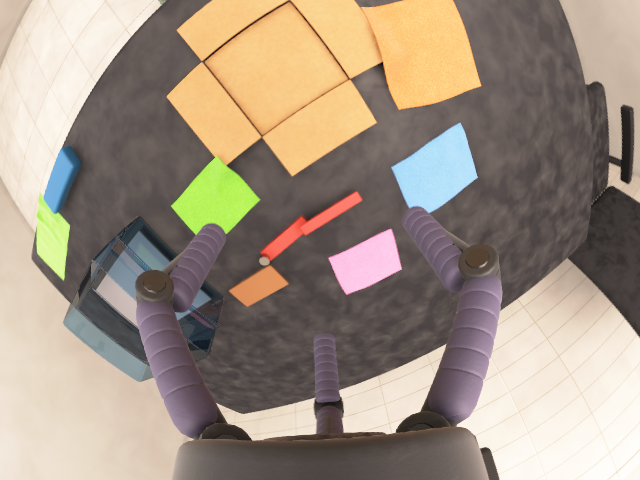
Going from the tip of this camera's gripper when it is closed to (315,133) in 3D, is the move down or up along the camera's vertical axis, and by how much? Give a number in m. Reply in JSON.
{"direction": "up", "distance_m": 0.148}

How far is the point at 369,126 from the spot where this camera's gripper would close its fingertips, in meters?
0.230

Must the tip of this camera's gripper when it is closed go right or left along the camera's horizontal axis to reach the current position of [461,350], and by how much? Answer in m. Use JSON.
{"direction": "right", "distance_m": 0.037}

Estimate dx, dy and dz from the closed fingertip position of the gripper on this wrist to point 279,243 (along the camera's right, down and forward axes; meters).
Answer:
(-0.059, -0.012, 0.236)

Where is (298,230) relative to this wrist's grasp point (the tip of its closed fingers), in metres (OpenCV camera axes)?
(-0.030, -0.031, 0.227)

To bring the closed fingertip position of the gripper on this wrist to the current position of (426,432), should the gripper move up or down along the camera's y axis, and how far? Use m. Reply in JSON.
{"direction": "down", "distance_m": 0.016}

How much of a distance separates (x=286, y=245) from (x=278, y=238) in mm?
17

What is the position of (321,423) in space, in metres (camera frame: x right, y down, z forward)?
(0.001, 0.091, 0.098)

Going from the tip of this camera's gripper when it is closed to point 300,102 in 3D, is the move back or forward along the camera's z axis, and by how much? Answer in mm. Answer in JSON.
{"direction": "forward", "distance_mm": 137}

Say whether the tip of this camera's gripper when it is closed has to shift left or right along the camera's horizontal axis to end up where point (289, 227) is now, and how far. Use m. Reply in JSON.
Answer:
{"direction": "left", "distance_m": 0.043}

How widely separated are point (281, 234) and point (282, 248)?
0.079 feet

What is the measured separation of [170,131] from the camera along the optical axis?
269mm

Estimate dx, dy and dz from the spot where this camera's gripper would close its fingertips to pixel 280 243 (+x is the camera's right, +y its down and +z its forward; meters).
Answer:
(-0.058, -0.012, 0.236)

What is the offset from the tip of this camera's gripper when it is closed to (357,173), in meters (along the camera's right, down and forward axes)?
(0.052, -0.108, 0.196)

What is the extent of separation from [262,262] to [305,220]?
0.094 m

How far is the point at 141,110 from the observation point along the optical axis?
245 millimetres

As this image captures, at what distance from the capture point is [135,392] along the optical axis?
1.304 meters

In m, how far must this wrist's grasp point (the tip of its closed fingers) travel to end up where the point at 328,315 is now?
0.364

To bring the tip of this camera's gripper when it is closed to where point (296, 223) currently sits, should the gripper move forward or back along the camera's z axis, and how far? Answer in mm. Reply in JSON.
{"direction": "forward", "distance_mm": 221}

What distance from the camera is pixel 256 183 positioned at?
32.2 centimetres
